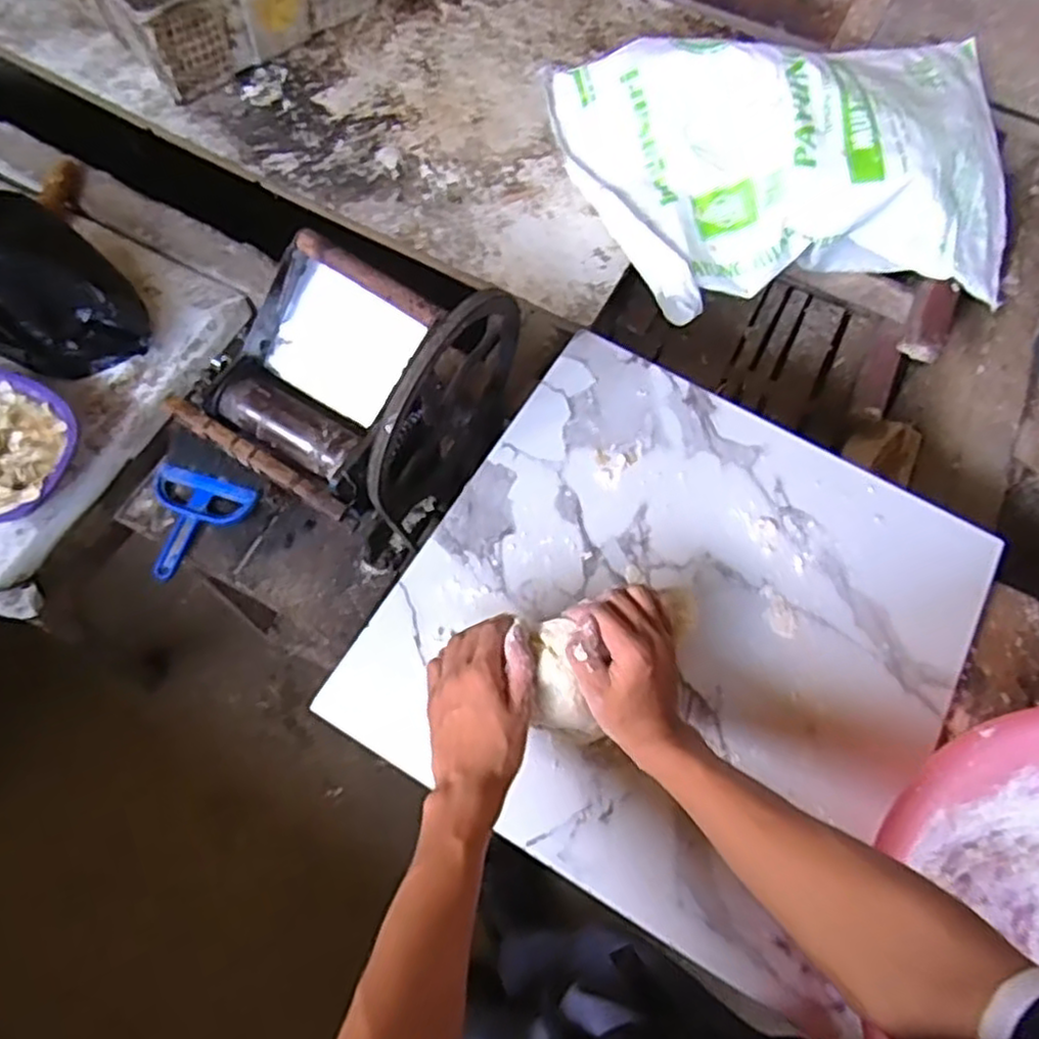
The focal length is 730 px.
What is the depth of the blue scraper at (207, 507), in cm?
94.4
